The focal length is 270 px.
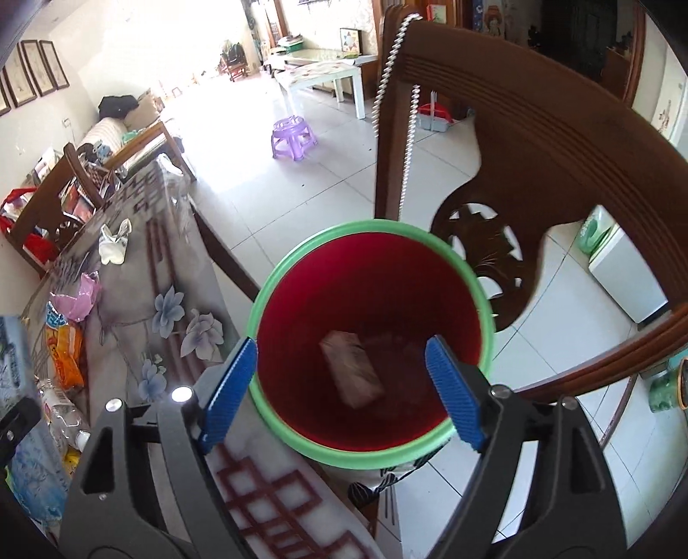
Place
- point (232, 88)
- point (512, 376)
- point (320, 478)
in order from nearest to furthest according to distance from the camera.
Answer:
1. point (320, 478)
2. point (512, 376)
3. point (232, 88)

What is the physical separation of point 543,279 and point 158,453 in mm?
1369

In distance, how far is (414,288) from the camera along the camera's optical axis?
1.087 ft

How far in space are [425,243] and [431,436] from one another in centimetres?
18.9

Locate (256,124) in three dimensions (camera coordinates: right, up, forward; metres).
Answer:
(-0.792, 1.349, 2.116)

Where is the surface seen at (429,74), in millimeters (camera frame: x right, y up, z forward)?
(91, 203, 209)

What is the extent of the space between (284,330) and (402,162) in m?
0.275

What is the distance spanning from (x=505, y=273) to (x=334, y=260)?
0.646ft

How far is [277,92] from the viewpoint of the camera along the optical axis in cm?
258.8

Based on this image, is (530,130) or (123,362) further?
(123,362)

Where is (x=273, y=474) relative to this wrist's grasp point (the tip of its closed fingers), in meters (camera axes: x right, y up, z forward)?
(-0.055, -0.124, 0.027)

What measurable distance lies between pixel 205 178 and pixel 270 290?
1.892m

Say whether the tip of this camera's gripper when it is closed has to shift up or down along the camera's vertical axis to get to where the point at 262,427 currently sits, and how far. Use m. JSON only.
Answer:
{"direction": "down", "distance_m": 0.098}

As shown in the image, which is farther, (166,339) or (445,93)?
(166,339)

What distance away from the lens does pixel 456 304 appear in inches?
10.59

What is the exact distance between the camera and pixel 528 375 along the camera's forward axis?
0.770 meters

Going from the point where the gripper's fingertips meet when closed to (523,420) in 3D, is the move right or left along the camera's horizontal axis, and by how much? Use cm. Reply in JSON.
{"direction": "right", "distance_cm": 5.1}

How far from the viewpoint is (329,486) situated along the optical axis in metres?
0.178

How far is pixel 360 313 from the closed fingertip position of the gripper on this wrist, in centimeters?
27.2

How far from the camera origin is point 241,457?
0.164 metres

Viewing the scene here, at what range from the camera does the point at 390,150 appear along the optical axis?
0.320m

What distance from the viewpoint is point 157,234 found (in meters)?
0.335

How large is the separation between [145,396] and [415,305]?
360 mm

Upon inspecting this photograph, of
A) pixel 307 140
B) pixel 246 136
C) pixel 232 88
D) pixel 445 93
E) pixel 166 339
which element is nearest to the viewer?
pixel 445 93

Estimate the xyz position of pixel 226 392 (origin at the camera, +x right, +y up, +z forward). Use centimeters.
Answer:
(-4.1, -4.4, 8.1)

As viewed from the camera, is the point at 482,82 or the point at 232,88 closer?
the point at 482,82

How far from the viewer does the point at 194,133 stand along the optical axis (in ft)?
7.785
